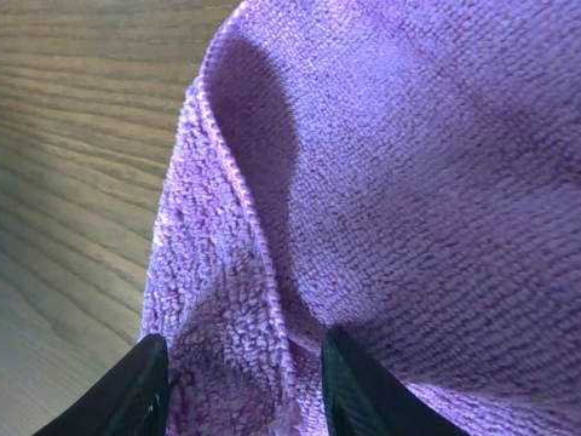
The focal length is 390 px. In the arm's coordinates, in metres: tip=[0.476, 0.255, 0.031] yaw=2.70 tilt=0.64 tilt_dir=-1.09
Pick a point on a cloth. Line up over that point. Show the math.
Cloth: at (395, 200)
Spot straight below the gripper: (248, 352)
Error right in the image ≈ 0.031 m
Error up in the image ≈ 0.039 m
Image right, in the arm's axes = (cos(yaw), sin(yaw)) = (cos(2.70), sin(2.70)) = (-0.904, 0.427)
Image up, in the arm's axes = (-sin(yaw), cos(yaw)) = (-0.427, -0.904)
Move = error right · image right + error up · image up = 0.031 · (-0.904, 0.427) + 0.039 · (-0.427, -0.904) = (-0.045, -0.022) m
New position = tip + move = (0.476, 0.255) + (-0.045, -0.022) = (0.431, 0.233) m
Length of the move = √((-0.045)² + (-0.022)²) = 0.050 m
Lined up before moving (within 0.02 m)? 0.050 ≥ 0.02, so no
